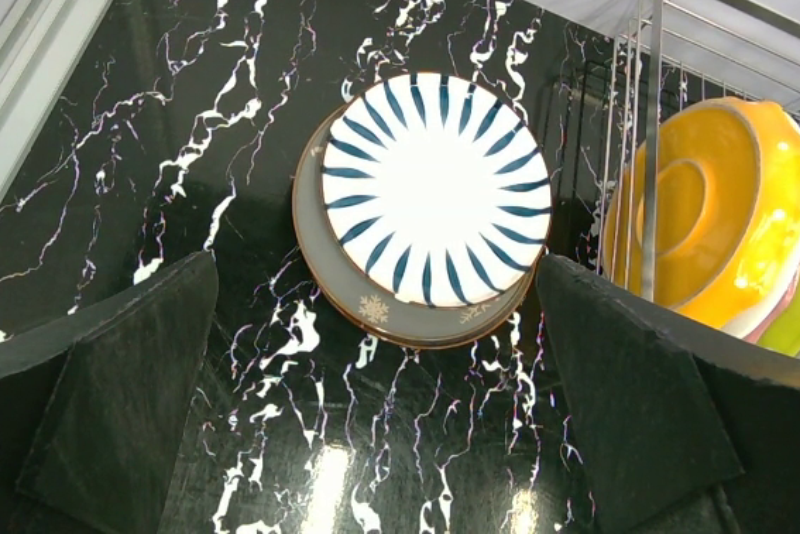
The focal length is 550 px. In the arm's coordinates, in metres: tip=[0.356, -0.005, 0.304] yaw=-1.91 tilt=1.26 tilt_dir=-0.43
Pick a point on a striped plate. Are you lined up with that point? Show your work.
Striped plate: pixel (435, 184)
Spot straight below the gripper: (270, 365)
Error right in the picture: about 0.120 m
Error up in the picture: about 0.149 m
Picture right, in the arm's axes = (cos(yaw), sin(yaw)) = (cos(-1.91), sin(-1.91)) = (-0.333, -0.943)
Picture up, in the arm's axes = (-sin(yaw), cos(yaw)) = (0.943, -0.333)
Move = error right * picture right + error up * picture up = 0.120 * (-0.333, -0.943) + 0.149 * (0.943, -0.333) = (0.101, -0.163) m
Target = tip + move = (0.356, -0.005) + (0.101, -0.163) = (0.457, -0.168) m
Distance to move = sqrt(0.101^2 + (-0.163)^2) = 0.192 m
Lined up (within 0.02 m)? 0.192 >= 0.02, so no
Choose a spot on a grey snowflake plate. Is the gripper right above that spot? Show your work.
Grey snowflake plate: pixel (412, 325)
Spot straight below the gripper: (270, 365)
Error right in the picture: about 0.102 m
Error up in the picture: about 0.031 m
Picture right, in the arm's axes = (cos(yaw), sin(yaw)) = (cos(-1.91), sin(-1.91)) = (-0.333, -0.943)
Picture up, in the arm's axes = (-sin(yaw), cos(yaw)) = (0.943, -0.333)
Move = error right * picture right + error up * picture up = 0.102 * (-0.333, -0.943) + 0.031 * (0.943, -0.333) = (-0.005, -0.107) m
Target = tip + move = (0.356, -0.005) + (-0.005, -0.107) = (0.351, -0.112) m
Distance to move = sqrt((-0.005)^2 + (-0.107)^2) = 0.107 m
Lined up (within 0.02 m)? 0.107 >= 0.02, so no
